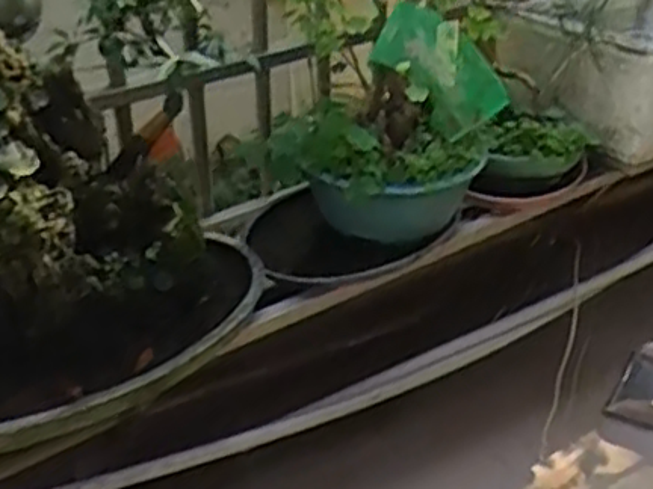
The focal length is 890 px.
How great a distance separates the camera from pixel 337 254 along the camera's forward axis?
1461 mm

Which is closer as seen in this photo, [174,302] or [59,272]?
[59,272]

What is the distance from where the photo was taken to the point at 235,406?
1.492 meters

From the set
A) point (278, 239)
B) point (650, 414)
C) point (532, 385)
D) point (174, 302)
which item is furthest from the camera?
point (650, 414)

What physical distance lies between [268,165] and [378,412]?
0.569m

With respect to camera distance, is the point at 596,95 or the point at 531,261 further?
the point at 531,261

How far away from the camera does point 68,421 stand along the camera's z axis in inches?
39.80

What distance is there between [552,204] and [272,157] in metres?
0.517

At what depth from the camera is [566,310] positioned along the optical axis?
5.369 feet

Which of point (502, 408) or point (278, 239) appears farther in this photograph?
point (502, 408)

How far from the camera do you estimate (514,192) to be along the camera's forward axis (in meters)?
1.478

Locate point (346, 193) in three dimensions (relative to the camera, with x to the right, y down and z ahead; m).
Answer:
(0.028, -0.070, 1.217)

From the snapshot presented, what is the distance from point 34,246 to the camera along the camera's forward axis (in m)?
0.994

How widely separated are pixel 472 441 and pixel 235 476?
17.76 inches

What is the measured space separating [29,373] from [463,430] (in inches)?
33.19

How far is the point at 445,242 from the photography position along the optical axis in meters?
1.424

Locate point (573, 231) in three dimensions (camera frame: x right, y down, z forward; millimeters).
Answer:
(474, -25, 1678)

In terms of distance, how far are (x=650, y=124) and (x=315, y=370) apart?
72.8 centimetres

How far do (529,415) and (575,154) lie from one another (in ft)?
1.636

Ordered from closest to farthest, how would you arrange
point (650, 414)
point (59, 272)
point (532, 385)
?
point (59, 272), point (532, 385), point (650, 414)

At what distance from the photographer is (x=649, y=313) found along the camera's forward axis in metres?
2.053

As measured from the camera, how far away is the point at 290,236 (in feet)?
4.703

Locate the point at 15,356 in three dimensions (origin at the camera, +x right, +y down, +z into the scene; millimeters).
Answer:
(-384, 140, 1117)
